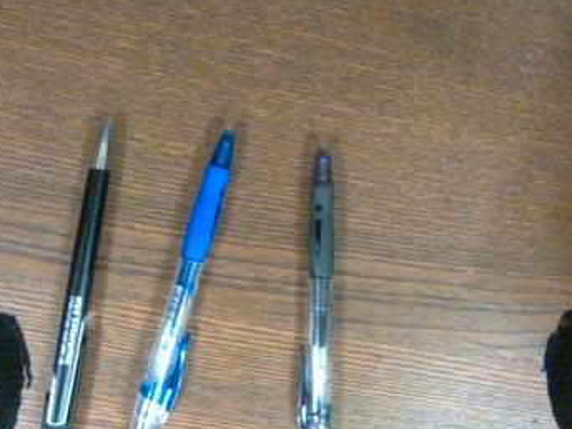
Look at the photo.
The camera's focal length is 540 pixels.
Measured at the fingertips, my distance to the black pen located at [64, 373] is 0.168 m.
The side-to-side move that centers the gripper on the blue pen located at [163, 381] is 0.055 m left.
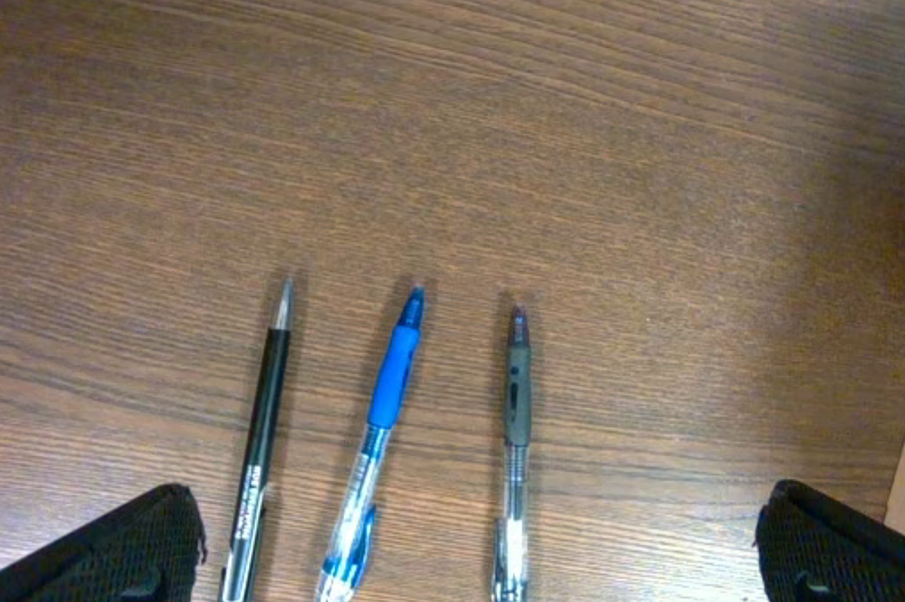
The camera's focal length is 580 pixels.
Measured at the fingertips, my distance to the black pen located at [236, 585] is 0.173 m.
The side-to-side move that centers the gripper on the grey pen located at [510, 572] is 0.009 m right.
